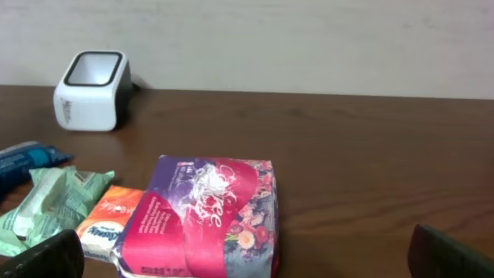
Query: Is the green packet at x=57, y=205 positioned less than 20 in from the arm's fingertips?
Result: yes
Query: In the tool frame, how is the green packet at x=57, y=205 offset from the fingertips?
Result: 6.5 in left, 4.0 in down, 6.5 in forward
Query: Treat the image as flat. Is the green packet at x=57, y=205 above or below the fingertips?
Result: above
